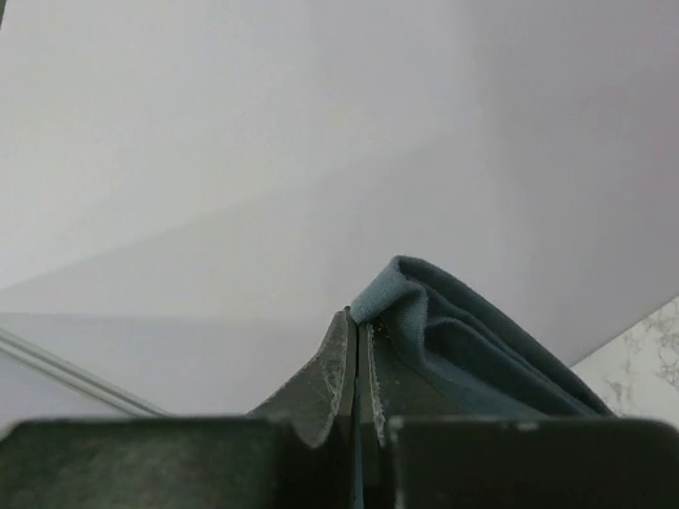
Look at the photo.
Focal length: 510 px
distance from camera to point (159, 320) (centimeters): 87.7
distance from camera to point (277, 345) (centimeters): 87.7
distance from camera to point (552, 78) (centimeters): 55.6
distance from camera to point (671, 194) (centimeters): 61.0
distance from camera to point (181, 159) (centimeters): 68.7
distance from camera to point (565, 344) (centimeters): 77.8
